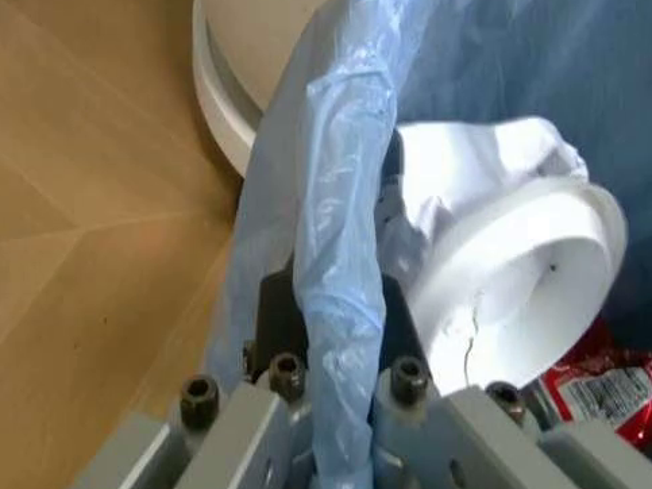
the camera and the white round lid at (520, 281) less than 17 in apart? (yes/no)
Yes.
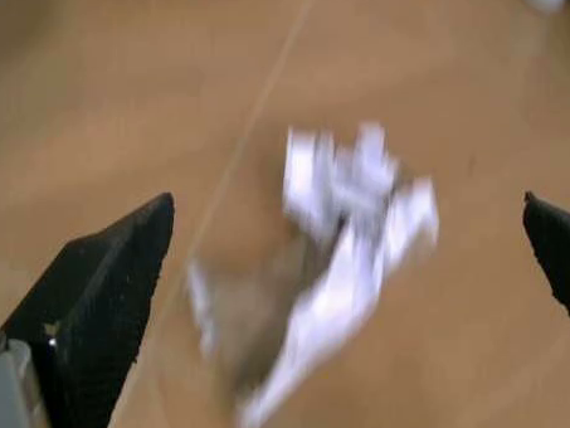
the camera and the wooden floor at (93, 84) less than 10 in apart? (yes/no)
No.
